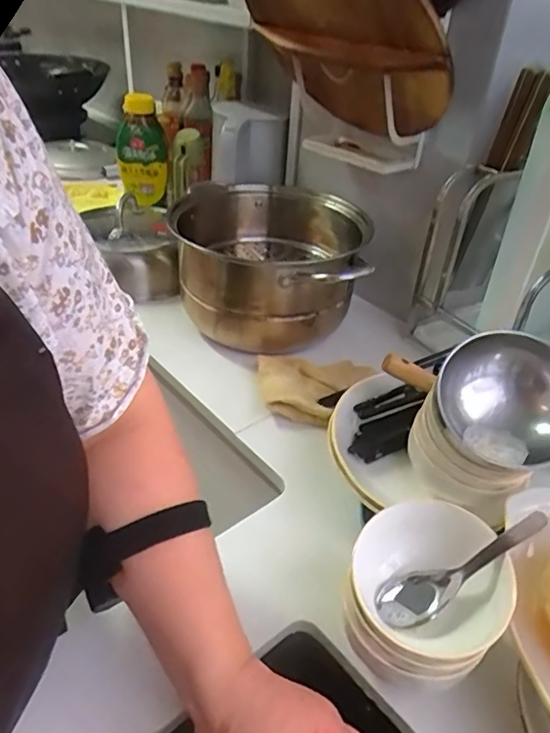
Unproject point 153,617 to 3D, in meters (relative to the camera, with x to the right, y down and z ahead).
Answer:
(-0.081, 0.168, 0.362)

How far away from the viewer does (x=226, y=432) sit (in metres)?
0.651

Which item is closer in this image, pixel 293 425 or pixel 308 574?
pixel 308 574

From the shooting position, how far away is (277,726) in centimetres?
32.8

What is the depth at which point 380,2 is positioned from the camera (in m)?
0.525

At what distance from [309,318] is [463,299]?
294 millimetres

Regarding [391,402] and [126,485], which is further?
[391,402]

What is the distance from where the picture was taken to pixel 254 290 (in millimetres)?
682

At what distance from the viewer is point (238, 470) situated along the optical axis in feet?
2.419

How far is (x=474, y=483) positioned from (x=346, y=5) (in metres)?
0.496

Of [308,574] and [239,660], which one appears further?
[308,574]

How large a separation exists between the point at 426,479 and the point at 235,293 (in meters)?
0.336

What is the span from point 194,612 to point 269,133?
75.8 centimetres

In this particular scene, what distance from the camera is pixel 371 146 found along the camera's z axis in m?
0.790

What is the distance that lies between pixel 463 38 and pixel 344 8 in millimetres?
147

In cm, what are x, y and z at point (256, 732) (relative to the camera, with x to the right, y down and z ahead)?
(-1.1, 22.0, 32.5)

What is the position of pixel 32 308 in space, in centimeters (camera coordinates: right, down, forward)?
(-11.2, -2.7, 25.0)

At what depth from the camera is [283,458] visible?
61.1cm

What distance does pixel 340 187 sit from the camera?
0.860 metres

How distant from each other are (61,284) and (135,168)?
0.848 metres

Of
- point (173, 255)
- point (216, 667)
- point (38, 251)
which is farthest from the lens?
point (173, 255)

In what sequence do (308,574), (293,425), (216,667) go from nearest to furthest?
(216,667)
(308,574)
(293,425)

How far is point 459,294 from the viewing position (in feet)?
2.870
